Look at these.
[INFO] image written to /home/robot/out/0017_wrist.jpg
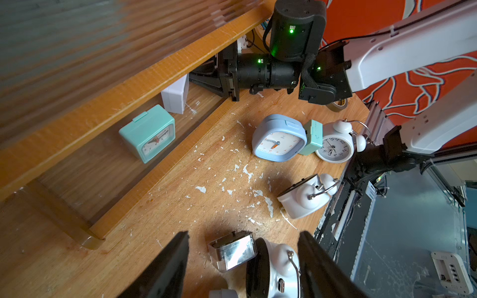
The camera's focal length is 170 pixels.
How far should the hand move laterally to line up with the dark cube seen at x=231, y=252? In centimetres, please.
1.4 cm to the left
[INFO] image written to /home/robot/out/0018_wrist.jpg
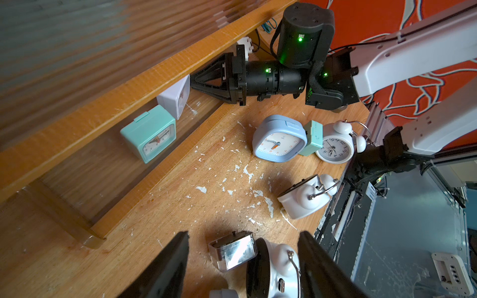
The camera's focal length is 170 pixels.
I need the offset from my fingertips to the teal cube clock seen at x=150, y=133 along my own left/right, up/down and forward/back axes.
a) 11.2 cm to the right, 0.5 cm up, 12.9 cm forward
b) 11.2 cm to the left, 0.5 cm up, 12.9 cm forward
b
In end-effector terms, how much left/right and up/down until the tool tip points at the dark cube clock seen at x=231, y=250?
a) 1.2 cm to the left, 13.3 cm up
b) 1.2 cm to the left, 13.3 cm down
b
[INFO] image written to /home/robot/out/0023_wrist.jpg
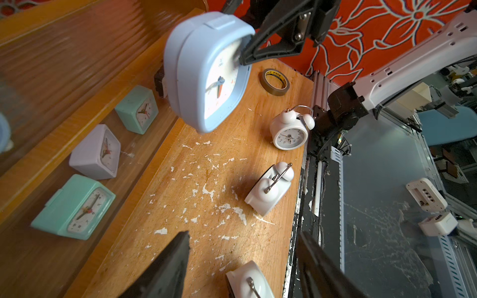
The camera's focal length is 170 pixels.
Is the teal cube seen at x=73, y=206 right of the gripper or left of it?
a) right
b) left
b
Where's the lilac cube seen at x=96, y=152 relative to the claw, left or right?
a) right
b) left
b
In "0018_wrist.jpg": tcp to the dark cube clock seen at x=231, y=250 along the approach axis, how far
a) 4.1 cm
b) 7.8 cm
b
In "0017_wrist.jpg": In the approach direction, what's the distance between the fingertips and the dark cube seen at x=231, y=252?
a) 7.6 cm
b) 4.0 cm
a
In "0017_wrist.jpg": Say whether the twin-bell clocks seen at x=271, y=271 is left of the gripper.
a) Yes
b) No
b
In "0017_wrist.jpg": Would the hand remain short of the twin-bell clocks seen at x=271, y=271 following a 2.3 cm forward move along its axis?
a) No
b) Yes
b
